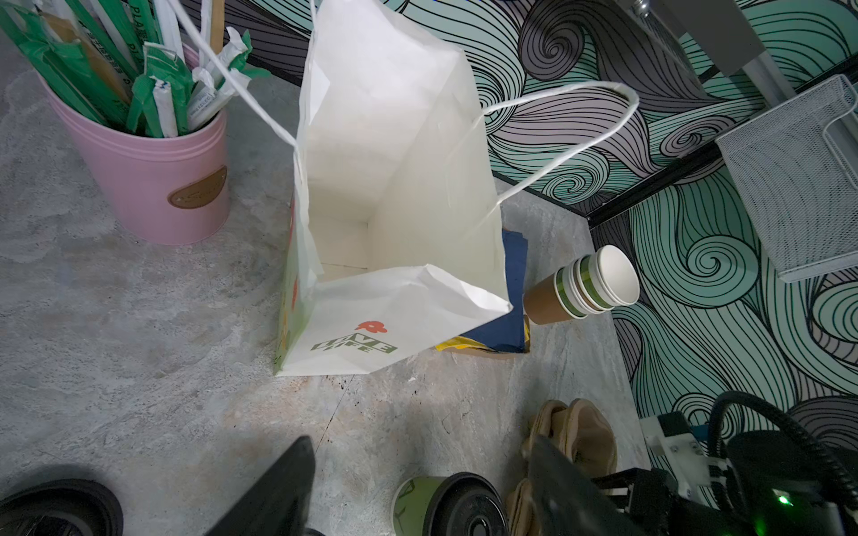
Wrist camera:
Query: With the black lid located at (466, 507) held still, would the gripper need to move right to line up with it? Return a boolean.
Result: True
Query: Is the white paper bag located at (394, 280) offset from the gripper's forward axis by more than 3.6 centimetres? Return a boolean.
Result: False
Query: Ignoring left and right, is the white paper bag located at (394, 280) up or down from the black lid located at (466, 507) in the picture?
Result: Up
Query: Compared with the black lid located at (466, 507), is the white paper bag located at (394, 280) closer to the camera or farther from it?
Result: Closer
